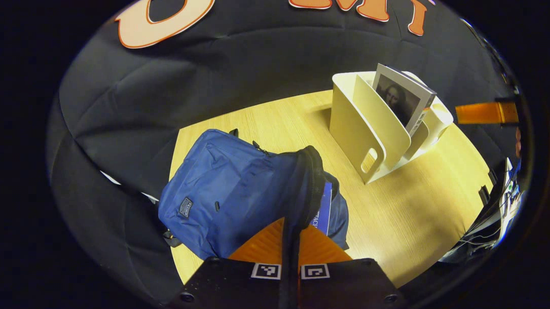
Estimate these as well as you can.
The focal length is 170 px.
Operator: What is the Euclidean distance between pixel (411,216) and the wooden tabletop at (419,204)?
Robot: roughly 4.9 centimetres
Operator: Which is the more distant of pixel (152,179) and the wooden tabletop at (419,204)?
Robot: That's pixel (152,179).
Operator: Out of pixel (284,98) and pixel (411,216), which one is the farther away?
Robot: That would be pixel (284,98).
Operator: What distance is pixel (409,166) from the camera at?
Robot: It's 34.6 centimetres away.
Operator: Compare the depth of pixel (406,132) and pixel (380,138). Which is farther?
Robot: Probably pixel (380,138).
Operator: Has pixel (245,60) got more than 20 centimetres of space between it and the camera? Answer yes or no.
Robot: yes
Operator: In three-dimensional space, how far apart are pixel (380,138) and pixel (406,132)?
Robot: They're about 10.1 centimetres apart.
